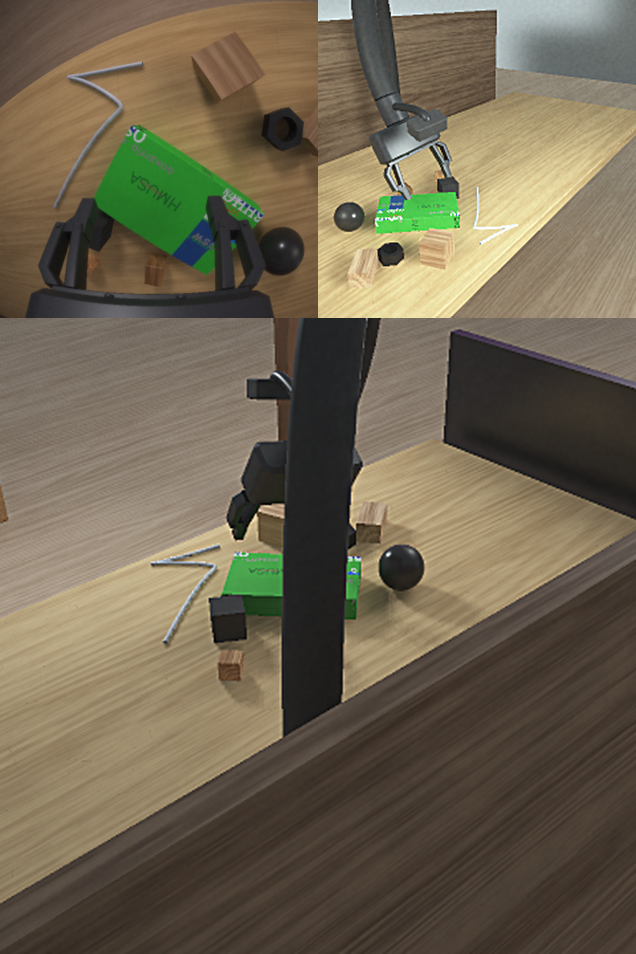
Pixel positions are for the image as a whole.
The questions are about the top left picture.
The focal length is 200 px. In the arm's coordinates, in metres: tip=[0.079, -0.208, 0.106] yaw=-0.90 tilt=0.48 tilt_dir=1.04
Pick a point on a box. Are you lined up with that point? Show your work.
Box: at (168, 197)
Spot straight below the gripper: (162, 184)
Offset right in the image: about 0.006 m
Offset up in the image: about -0.014 m
Image right, in the arm's axes = (cos(yaw), sin(yaw)) = (cos(-0.90), sin(-0.90)) = (0.622, -0.783)
Image up, in the arm's axes = (-sin(yaw), cos(yaw)) = (0.783, 0.622)
Move = offset right * image right + offset up * image up = 0.006 * (0.622, -0.783) + (-0.014) * (0.783, 0.622) = (-0.007, -0.013) m
Goal = tip + move = (0.079, -0.208) + (-0.007, -0.013) = (0.072, -0.221) m
Distance to move = sqrt((-0.007)^2 + (-0.013)^2) = 0.015 m
Lined up (within 0.02 m)? 0.015 < 0.02, so yes
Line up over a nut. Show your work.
Nut: at (292, 133)
Spot straight below the gripper: (162, 184)
Offset right in the image: about 0.133 m
Offset up in the image: about 0.054 m
Image right, in the arm's axes = (cos(yaw), sin(yaw)) = (cos(-0.90), sin(-0.90)) = (0.622, -0.783)
Image up, in the arm's axes = (-sin(yaw), cos(yaw)) = (0.783, 0.622)
Move = offset right * image right + offset up * image up = 0.133 * (0.622, -0.783) + 0.054 * (0.783, 0.622) = (0.125, -0.071) m
Goal = tip + move = (0.079, -0.208) + (0.125, -0.071) = (0.204, -0.279) m
Distance to move = sqrt(0.125^2 + (-0.071)^2) = 0.144 m
Lined up to begin with (within 0.02 m)? 0.144 >= 0.02, so no
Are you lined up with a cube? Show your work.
Cube: at (226, 67)
Spot straight below the gripper: (162, 184)
Offset right in the image: about 0.058 m
Offset up in the image: about 0.107 m
Image right, in the arm's axes = (cos(yaw), sin(yaw)) = (cos(-0.90), sin(-0.90)) = (0.622, -0.783)
Image up, in the arm's axes = (-sin(yaw), cos(yaw)) = (0.783, 0.622)
Move = offset right * image right + offset up * image up = 0.058 * (0.622, -0.783) + 0.107 * (0.783, 0.622) = (0.120, 0.021) m
Goal = tip + move = (0.079, -0.208) + (0.120, 0.021) = (0.199, -0.187) m
Distance to move = sqrt(0.120^2 + 0.021^2) = 0.122 m
Lined up (within 0.02 m)? 0.122 >= 0.02, so no
